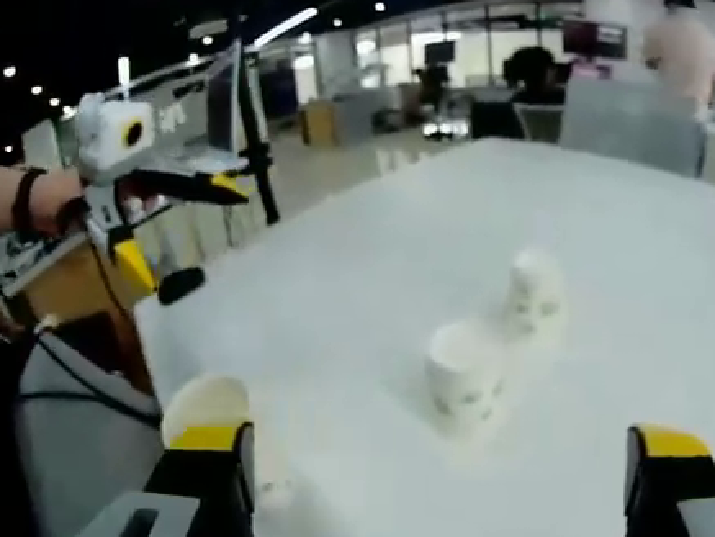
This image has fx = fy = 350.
[request] Please tell me the depth of the spot at (478, 346) as seen from the camera. Report lengths in centimeters. Answer in JSON.
[reply] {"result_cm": 23}
[request] Of the spot at (188, 77) and the spot at (617, 230), which one is farther from the camera? Answer in JSON.
[reply] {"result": "spot at (188, 77)"}
[request] So how far away from us is the spot at (516, 202) in this picture, in centimeters? Answer in JSON.
[reply] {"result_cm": 62}
[request] Which is more close to camera, the spot at (607, 464) or the spot at (534, 195)? Answer in JSON.
[reply] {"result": "spot at (607, 464)"}
[request] Checking: how far is the spot at (674, 428) from my camera right now, in centimeters? Answer in JSON.
[reply] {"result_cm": 18}
[request] Please determine how far apart the spot at (674, 428) and the spot at (516, 202) are. Report lengths in centimeters. Answer in JSON.
[reply] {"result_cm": 52}
